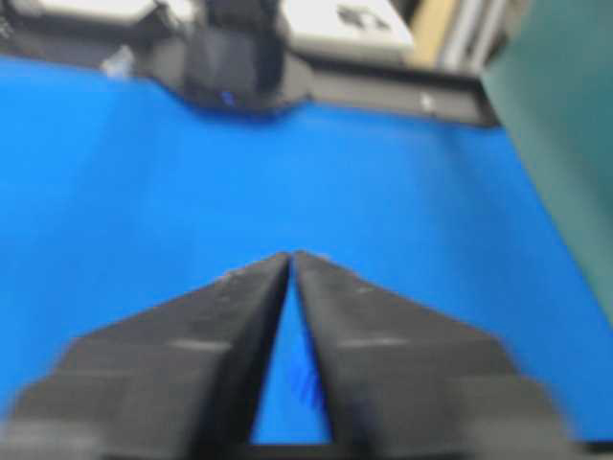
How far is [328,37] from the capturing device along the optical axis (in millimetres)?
1005

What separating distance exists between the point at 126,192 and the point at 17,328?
181mm

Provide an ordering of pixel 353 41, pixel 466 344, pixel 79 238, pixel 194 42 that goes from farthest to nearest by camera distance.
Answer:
pixel 353 41 → pixel 194 42 → pixel 79 238 → pixel 466 344

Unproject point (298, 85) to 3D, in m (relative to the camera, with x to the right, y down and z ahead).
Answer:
(-0.005, -0.195, 0.793)

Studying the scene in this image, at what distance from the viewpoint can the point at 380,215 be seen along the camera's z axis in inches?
24.08

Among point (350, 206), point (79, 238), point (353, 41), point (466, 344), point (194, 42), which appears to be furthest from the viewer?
point (353, 41)

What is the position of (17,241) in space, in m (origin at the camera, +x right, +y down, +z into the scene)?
(-0.228, 0.002, 0.498)

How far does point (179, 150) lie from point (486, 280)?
1.082ft

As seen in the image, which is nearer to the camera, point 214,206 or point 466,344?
point 466,344

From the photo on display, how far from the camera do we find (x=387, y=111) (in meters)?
0.797

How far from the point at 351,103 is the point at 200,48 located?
202 millimetres

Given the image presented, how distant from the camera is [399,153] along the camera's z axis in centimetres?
71.5

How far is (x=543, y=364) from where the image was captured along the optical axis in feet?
1.596

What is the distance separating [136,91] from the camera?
0.732 meters

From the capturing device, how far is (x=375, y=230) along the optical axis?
23.23 inches

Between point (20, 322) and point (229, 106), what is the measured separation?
37.4 cm

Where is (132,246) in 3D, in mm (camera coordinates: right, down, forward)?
(-141, 6, 515)

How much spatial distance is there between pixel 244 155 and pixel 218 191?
7.5cm

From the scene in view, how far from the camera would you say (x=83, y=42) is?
82.1 cm

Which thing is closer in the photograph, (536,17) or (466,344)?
(466,344)

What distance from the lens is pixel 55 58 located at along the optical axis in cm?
76.8

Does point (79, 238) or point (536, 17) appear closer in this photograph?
point (79, 238)

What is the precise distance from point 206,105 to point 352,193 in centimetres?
21.0
